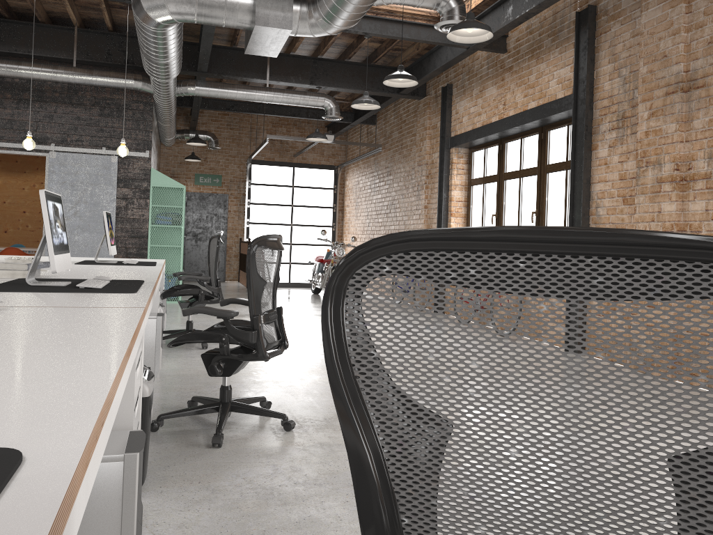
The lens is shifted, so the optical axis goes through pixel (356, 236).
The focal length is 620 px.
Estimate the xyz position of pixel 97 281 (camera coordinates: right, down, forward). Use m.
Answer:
(-1.42, 0.25, 3.39)

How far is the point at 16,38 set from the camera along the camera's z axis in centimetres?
880

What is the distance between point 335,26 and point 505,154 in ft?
12.2

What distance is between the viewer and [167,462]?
2875mm

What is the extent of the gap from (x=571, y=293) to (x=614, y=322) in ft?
0.19

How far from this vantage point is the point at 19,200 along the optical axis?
44.4 ft

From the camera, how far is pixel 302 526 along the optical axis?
2.28 m

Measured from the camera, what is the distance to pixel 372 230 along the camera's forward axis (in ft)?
43.2

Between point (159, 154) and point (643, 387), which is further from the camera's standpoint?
point (159, 154)

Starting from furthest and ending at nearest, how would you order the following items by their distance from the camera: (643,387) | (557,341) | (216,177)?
(216,177), (557,341), (643,387)

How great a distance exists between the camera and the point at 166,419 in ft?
11.6

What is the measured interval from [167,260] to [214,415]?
671 centimetres

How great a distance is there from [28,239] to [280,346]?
1216 centimetres

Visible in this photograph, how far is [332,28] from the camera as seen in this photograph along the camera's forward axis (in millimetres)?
5680

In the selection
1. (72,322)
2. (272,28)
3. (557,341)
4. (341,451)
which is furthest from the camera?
(272,28)

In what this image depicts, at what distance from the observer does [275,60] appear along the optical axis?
32.3 feet

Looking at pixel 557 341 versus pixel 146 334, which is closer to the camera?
pixel 557 341

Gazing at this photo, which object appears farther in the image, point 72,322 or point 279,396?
point 279,396

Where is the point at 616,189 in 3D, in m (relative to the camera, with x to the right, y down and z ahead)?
(2.49, -0.44, 5.90)

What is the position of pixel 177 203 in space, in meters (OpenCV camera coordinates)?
(-2.90, -0.54, 10.00)

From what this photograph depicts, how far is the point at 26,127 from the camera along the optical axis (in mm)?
9047

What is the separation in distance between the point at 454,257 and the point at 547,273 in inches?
4.6

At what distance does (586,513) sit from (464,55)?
26.2ft
